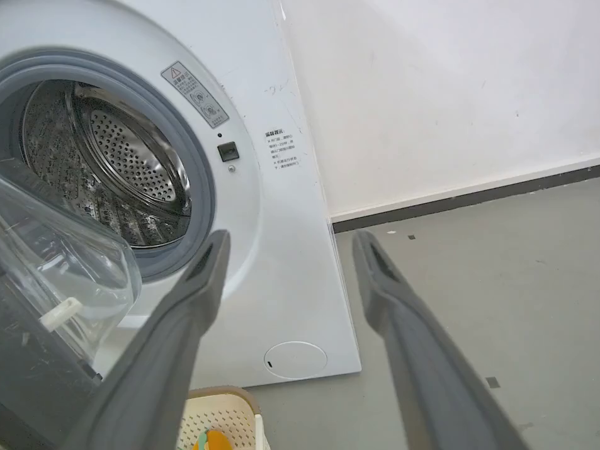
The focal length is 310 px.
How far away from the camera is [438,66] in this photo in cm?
77.8

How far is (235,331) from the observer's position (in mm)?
524

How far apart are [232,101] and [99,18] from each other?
0.161 m

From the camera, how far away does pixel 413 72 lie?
0.785m

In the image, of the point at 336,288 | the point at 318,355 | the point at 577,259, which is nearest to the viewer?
the point at 336,288

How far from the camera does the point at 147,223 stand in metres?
0.797

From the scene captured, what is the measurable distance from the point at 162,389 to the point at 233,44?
330 millimetres

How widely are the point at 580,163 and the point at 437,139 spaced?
17.74 inches

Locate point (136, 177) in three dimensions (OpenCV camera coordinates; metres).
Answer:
(-0.441, -0.129, 0.805)

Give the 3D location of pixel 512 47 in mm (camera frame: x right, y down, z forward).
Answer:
(524, -438, 758)

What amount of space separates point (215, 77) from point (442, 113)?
28.10 inches

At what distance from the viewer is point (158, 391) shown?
0.059m

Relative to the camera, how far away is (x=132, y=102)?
0.347 meters

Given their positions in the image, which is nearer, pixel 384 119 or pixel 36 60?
pixel 36 60

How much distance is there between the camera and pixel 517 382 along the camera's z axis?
20.78 inches

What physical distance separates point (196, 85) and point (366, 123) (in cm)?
59.8

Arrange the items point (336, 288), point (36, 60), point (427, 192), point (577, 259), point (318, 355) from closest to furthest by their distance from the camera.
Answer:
point (36, 60), point (336, 288), point (318, 355), point (577, 259), point (427, 192)

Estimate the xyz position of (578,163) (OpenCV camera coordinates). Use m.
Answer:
(0.821, -0.182, 0.917)

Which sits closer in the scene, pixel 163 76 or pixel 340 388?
pixel 163 76

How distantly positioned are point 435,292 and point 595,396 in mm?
319

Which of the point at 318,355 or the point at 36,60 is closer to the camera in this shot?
the point at 36,60

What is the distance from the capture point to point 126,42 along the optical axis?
31.7 centimetres

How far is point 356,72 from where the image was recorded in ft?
2.563
